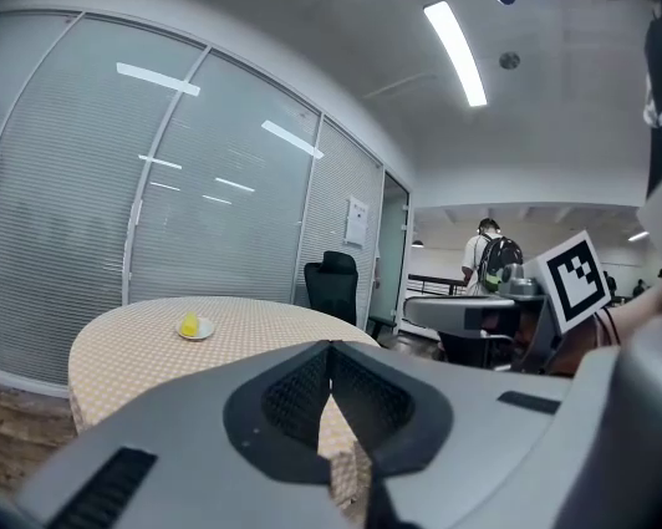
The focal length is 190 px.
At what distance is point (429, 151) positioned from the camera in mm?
2677

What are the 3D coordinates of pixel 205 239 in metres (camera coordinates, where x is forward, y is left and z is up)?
(0.950, 0.720, 0.136)

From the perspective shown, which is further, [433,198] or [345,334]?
[433,198]

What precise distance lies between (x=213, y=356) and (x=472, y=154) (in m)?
3.590

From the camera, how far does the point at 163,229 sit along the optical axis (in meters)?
0.777

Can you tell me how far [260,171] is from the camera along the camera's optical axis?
1117mm

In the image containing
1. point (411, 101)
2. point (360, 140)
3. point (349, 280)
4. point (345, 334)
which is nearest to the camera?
point (345, 334)

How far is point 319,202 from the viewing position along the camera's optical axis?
1.498m

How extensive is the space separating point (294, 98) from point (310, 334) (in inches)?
66.49

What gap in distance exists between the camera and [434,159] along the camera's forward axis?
2.625 m

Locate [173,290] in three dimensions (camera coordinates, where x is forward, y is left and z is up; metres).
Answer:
(0.849, 0.866, -0.158)

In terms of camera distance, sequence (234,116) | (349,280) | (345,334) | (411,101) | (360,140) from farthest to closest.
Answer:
(411,101), (360,140), (349,280), (234,116), (345,334)

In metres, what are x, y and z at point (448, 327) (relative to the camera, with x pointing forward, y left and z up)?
(0.155, -0.108, -0.059)

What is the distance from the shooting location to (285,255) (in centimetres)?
135.0

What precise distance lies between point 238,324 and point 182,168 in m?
0.893

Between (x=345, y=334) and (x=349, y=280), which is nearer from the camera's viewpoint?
(x=345, y=334)

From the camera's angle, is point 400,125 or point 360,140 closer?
point 360,140

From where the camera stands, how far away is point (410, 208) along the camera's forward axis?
2.795m

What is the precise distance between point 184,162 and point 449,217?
3.587 meters

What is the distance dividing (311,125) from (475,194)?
2.425m

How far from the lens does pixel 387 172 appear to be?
2.239 metres

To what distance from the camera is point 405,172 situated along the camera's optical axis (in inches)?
100.65

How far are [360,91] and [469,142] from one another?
190.6 centimetres
